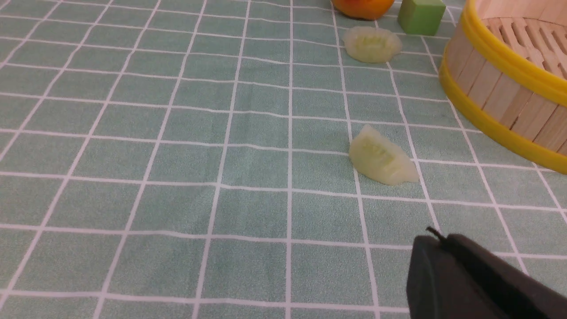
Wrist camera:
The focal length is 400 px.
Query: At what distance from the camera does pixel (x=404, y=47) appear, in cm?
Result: 42.7 cm
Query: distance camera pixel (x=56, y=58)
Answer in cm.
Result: 34.7 cm
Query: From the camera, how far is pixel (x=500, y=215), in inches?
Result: 10.9 in
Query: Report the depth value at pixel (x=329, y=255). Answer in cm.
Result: 23.9 cm
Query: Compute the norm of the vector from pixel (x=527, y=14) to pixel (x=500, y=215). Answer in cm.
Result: 25.6 cm
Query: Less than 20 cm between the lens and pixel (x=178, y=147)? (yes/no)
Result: No
